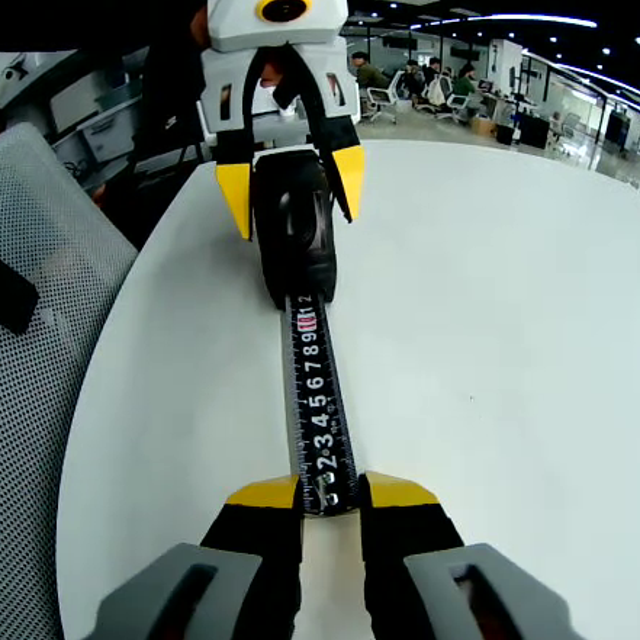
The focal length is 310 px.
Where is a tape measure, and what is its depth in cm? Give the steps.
Position in the image: (320, 424)
Endpoints: (292, 409), (342, 401)
Size in pixels = sqrt((342 - 292)^2 + (409 - 401)^2) = 51 px
True size: about 2.2 cm
Distance = focal length * true size / size in pixels = 310 * 2.2 / 51 = 13.4 cm
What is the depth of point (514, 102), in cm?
288.1
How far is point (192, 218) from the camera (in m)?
0.301
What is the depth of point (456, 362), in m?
0.162
